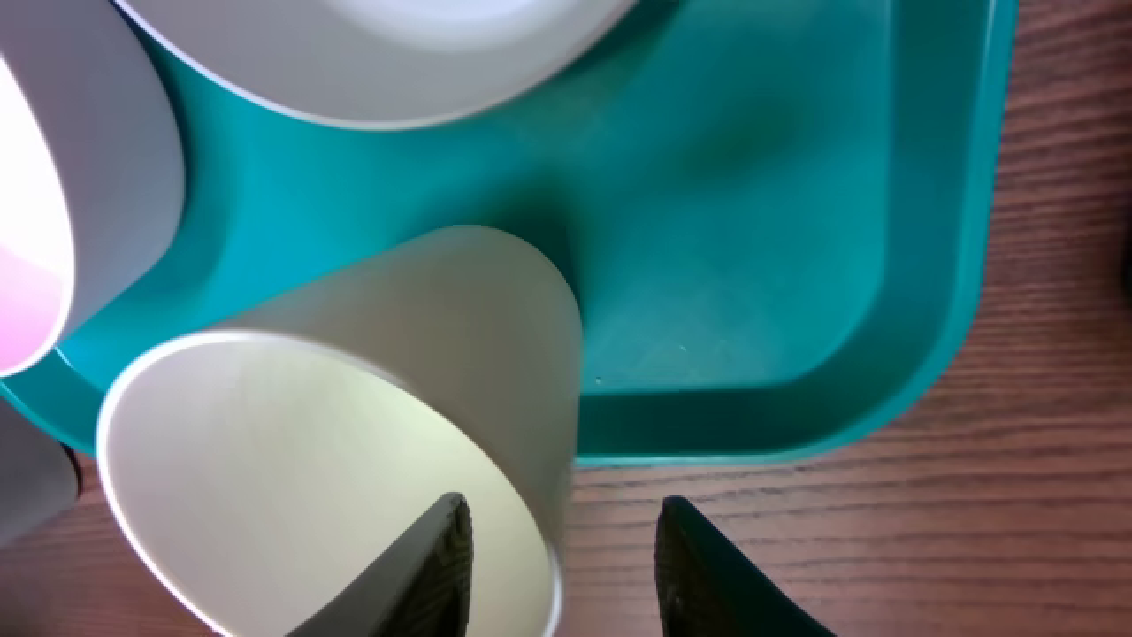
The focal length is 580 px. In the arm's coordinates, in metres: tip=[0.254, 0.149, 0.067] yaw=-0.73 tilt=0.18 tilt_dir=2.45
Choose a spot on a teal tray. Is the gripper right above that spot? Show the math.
Teal tray: pixel (740, 170)
Spot straight below the gripper: (559, 526)
Error right in the picture ≈ 0.029 m
Error up in the picture ≈ 0.047 m
Picture right, in the arm's axes = (cos(yaw), sin(yaw)) = (cos(-0.73), sin(-0.73)) = (0.745, -0.667)
Picture up, in the arm's axes = (-sin(yaw), cos(yaw)) = (0.667, 0.745)
Move = error right × picture right + error up × picture up = 0.029 × (0.745, -0.667) + 0.047 × (0.667, 0.745) = (0.053, 0.016) m
Goal = tip + move = (0.254, 0.149) + (0.053, 0.016) = (0.307, 0.165) m
Length of the move = √(0.053² + 0.016²) = 0.055 m
Lined up (within 0.02 m)? 0.055 ≥ 0.02, so no
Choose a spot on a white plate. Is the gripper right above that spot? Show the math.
White plate: pixel (379, 64)
Spot straight below the gripper: (559, 526)
Error right in the picture ≈ -0.046 m
Error up in the picture ≈ 0.070 m
Picture right, in the arm's axes = (cos(yaw), sin(yaw)) = (cos(-0.73), sin(-0.73)) = (0.745, -0.667)
Picture up, in the arm's axes = (-sin(yaw), cos(yaw)) = (0.667, 0.745)
Move = error right × picture right + error up × picture up = -0.046 × (0.745, -0.667) + 0.070 × (0.667, 0.745) = (0.012, 0.083) m
Goal = tip + move = (0.254, 0.149) + (0.012, 0.083) = (0.266, 0.232) m
Length of the move = √(0.012² + 0.083²) = 0.084 m
Lined up (within 0.02 m)? 0.084 ≥ 0.02, so no
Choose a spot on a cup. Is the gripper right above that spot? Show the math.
Cup: pixel (315, 400)
Spot straight below the gripper: (559, 526)
Error right in the picture ≈ -0.064 m
Error up in the picture ≈ -0.002 m
Picture right, in the arm's axes = (cos(yaw), sin(yaw)) = (cos(-0.73), sin(-0.73)) = (0.745, -0.667)
Picture up, in the arm's axes = (-sin(yaw), cos(yaw)) = (0.667, 0.745)
Move = error right × picture right + error up × picture up = -0.064 × (0.745, -0.667) + (-0.002) × (0.667, 0.745) = (-0.049, 0.041) m
Goal = tip + move = (0.254, 0.149) + (-0.049, 0.041) = (0.205, 0.190) m
Length of the move = √((-0.049)² + 0.041²) = 0.064 m
Lined up (within 0.02 m)? 0.064 ≥ 0.02, so no
